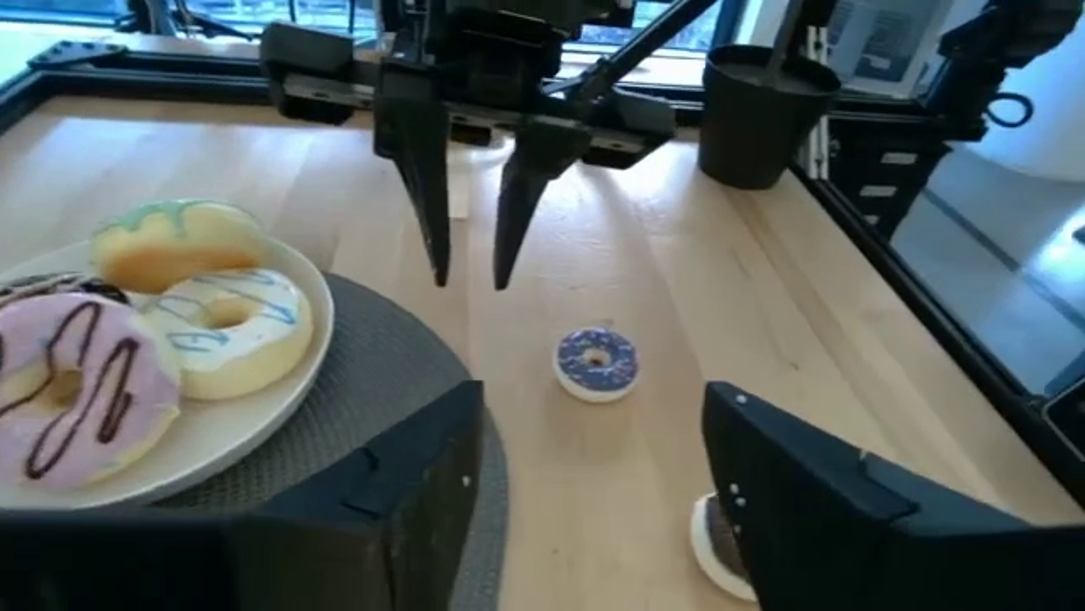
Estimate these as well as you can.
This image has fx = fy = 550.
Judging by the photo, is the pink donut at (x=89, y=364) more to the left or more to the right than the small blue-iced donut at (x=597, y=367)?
left
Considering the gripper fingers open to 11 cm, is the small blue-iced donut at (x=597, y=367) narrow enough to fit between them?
yep
